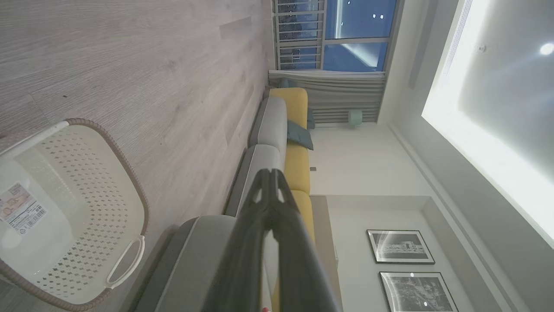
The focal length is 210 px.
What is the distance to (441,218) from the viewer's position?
2.530m

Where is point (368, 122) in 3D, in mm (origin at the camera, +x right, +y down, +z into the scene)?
(1945, -562, 4373)

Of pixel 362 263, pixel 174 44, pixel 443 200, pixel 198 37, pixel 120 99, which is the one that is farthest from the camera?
pixel 443 200

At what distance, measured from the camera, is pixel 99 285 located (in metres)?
0.381

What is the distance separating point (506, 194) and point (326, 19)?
3530 millimetres

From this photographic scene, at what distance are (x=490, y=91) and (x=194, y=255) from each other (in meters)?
3.722

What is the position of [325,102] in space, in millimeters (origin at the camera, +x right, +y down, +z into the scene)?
(999, -943, 4161)

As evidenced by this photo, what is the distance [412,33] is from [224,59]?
11.716 ft

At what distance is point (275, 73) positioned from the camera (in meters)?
3.901

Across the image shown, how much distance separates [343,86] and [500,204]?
2.781 m

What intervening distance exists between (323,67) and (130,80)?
4.017 meters

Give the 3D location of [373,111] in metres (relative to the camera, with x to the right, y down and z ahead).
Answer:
(1.972, -0.768, 4.213)

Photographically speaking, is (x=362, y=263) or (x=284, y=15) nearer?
(x=362, y=263)

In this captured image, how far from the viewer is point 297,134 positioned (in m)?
3.141

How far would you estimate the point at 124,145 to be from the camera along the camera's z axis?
0.617 metres

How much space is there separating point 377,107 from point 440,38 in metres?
1.440

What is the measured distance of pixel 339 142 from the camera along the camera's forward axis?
3823 mm

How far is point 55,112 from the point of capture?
1.408 feet

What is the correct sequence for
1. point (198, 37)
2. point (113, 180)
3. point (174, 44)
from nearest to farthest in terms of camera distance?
point (113, 180), point (174, 44), point (198, 37)

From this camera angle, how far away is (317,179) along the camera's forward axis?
3.067 metres

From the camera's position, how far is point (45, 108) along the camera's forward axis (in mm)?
409

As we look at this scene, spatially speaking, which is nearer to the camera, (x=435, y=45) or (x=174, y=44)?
(x=174, y=44)

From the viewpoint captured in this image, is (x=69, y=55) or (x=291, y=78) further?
(x=291, y=78)
